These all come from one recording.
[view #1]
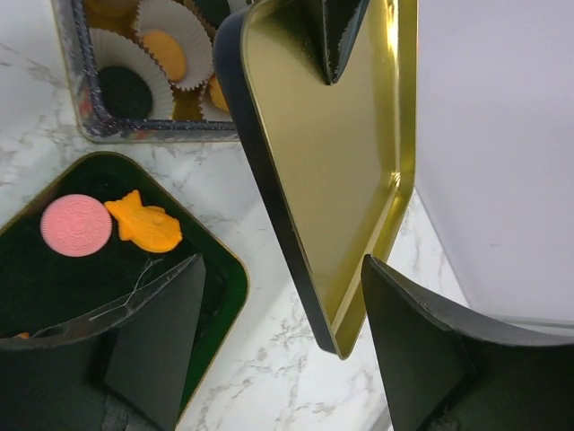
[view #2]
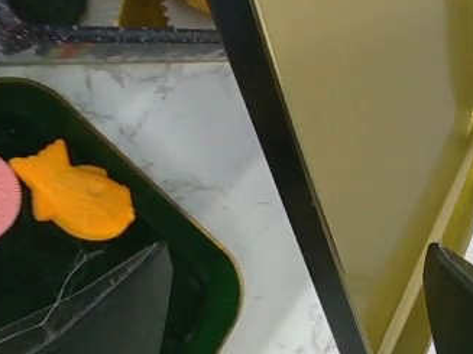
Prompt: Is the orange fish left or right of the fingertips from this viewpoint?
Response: left

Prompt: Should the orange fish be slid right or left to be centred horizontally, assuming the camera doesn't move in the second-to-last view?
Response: right

